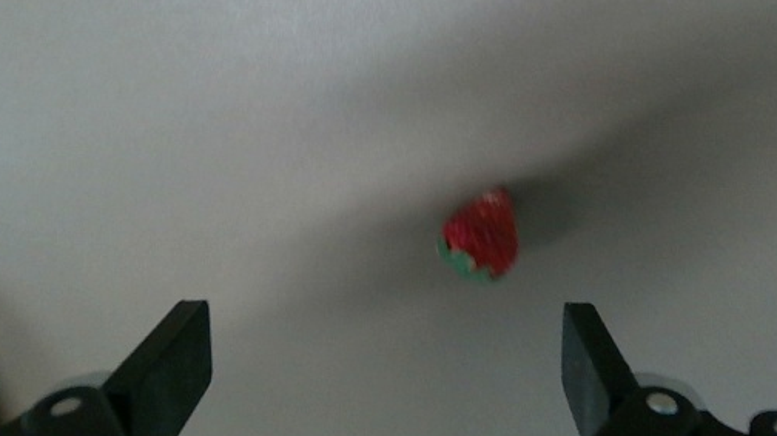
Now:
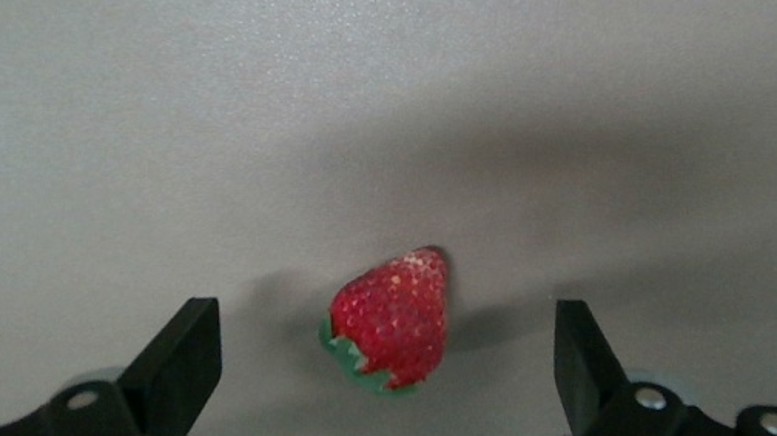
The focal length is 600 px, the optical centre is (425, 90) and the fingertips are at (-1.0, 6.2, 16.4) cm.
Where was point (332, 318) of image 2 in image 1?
[446, 240]
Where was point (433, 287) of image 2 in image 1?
[507, 214]
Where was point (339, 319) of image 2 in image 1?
[451, 241]
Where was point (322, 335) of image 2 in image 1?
[442, 251]
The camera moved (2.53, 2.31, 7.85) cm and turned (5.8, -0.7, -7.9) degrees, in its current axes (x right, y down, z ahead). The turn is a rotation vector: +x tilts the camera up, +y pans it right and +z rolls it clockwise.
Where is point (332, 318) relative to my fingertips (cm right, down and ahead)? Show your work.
Match in image 1: (446, 240)
Lens distortion: small
With the camera's turn undone = (446, 240) rotated by (-5.8, 0.7, 7.9) degrees = (428, 308)
Disparity in x = 428 - 332 = 96 px
Pixels from centre = 428 - 425 = 3 px
Depth = (focal length * move right - pixels from centre * move ahead) / disparity = (600 * 2.53 - 3 * 7.85) / 96 = (1518 - 23.55) / 96 = 1494.45 / 96 = 15.6 cm
Right of the camera = (x - centre x) * depth / focal length = (332 - 425) * 15.6 / 600 = -2.4 cm
Down from the camera = (y - centre y) * depth / focal length = (318 - 90) * 15.6 / 600 = 5.9 cm
Offset = (right, down, depth) - fingertips = (-2.4, 5.9, 15.6) - (-1.0, 6.2, 16.4) = (-1.4, -0.3, -0.8) cm
Is that point where the fingertips would close? yes
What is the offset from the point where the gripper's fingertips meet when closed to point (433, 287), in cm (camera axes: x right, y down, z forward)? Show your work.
Match in image 1: (507, 214)
Lens distortion: small
With the camera's turn undone = (507, 214) rotated by (-5.8, 0.7, 7.9) degrees = (494, 290)
Disparity in x = 494 - 433 = 61 px
Pixels from centre = 494 - 425 = 69 px
Depth = (focal length * move right - pixels from centre * move ahead) / disparity = (600 * 2.53 - 69 * 7.85) / 61 = (1518 - 541.65) / 61 = 976.35 / 61 = 16.0 cm
Right of the camera = (x - centre x) * depth / focal length = (433 - 425) * 16.0 / 600 = 0.2 cm
Down from the camera = (y - centre y) * depth / focal length = (287 - 90) * 16.0 / 600 = 5.3 cm
Offset = (right, down, depth) - fingertips = (0.2, 5.3, 16.0) - (-1.0, 6.2, 16.4) = (1.2, -0.9, -0.4) cm
Is that point where the fingertips would close? yes
